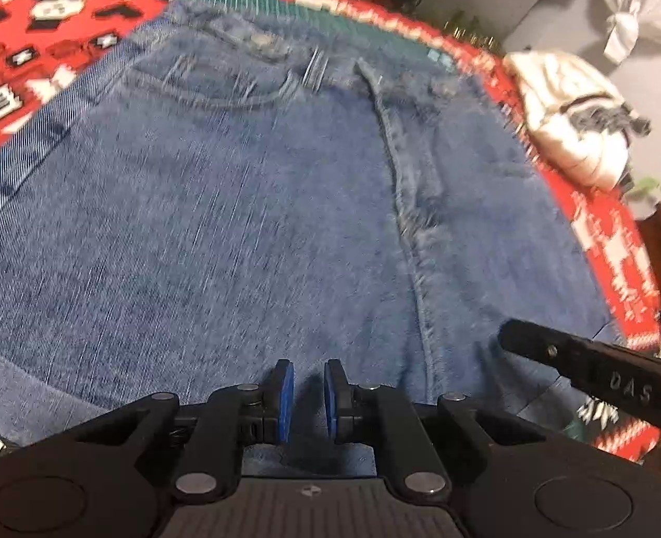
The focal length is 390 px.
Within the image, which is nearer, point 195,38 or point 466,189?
point 195,38

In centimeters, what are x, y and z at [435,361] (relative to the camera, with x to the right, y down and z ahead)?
(5.8, 5.0, 20.2)

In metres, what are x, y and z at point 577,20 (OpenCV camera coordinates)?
(1.109, -1.100, 1.190)

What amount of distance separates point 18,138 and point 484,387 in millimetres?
305

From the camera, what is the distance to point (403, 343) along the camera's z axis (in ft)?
0.656

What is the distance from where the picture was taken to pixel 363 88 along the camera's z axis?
0.878 feet

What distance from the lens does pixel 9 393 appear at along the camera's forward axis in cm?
11.4

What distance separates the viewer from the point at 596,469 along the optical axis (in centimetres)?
5.4

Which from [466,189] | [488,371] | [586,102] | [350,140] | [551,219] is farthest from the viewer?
[586,102]

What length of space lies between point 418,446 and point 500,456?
0.055 ft

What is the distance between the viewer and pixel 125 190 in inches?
6.78

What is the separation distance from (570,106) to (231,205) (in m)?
0.418

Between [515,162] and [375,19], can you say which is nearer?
[515,162]

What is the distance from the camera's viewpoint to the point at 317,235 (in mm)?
205

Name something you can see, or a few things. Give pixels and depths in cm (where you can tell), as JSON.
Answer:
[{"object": "pale garment", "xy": [573, 119], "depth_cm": 36.3}, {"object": "denim shorts", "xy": [229, 208], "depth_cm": 19.2}, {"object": "red patterned cloth", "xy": [0, 88]}]

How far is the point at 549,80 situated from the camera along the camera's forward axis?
40.9 centimetres

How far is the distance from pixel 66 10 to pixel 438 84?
1.108ft

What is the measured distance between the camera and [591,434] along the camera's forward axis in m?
0.253
